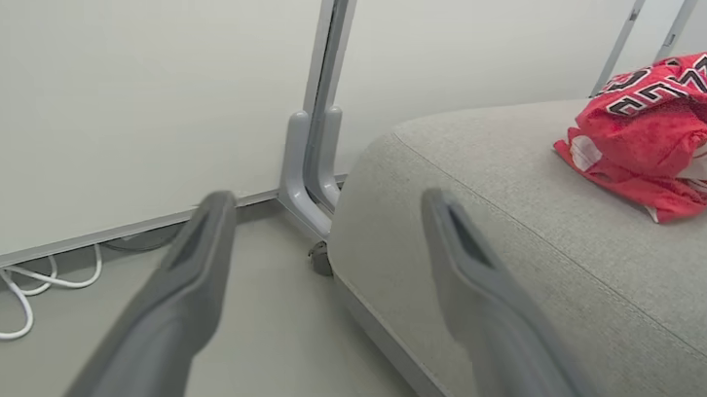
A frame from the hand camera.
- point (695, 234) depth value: 0.45 metres
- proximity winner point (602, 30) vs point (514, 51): point (514, 51)
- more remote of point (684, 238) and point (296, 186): point (296, 186)
